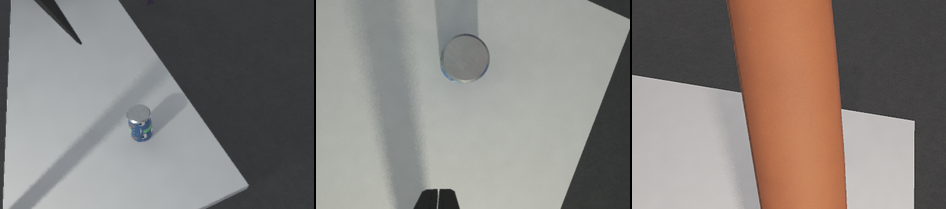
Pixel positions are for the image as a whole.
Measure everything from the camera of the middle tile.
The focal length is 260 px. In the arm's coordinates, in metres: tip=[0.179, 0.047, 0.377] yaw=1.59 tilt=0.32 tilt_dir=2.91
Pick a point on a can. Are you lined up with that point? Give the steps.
Can: pixel (464, 59)
Going straight down, the gripper lands at: (437, 108)
Offset right in the image ~ 0.042 m
Offset up in the image ~ 0.083 m
Image right, in the arm's axes = (cos(yaw), sin(yaw)) = (cos(1.59), sin(1.59)) = (-0.019, 1.000)
Image up, in the arm's axes = (-sin(yaw), cos(yaw)) = (-1.000, -0.019)
Move = offset right * image right + offset up * image up = 0.042 * (-0.019, 1.000) + 0.083 * (-1.000, -0.019) = (-0.084, 0.040) m
New position = tip + move = (0.179, 0.047) + (-0.084, 0.040) = (0.095, 0.087) m
Length of the move = sqrt((-0.084)**2 + 0.040**2) = 0.093 m
Lined up (within 0.02 m)? 0.093 >= 0.02, so no
